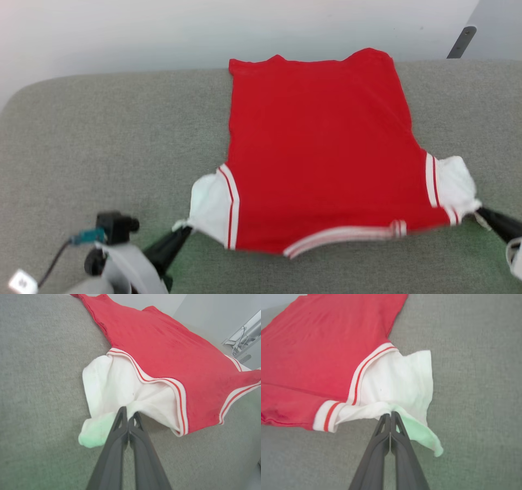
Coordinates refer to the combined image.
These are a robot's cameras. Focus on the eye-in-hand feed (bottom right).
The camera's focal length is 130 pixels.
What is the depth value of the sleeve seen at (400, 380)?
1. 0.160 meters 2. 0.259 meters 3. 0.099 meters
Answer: 1.
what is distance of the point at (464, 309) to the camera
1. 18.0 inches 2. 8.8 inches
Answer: 2.
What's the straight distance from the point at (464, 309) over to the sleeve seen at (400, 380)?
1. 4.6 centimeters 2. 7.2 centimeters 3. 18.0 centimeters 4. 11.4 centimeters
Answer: 3.
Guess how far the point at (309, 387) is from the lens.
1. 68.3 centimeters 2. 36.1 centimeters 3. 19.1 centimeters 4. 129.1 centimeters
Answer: 3.
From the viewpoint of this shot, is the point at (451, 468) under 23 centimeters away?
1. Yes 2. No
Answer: 1.
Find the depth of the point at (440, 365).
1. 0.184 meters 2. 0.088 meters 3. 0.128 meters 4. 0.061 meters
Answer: 1.
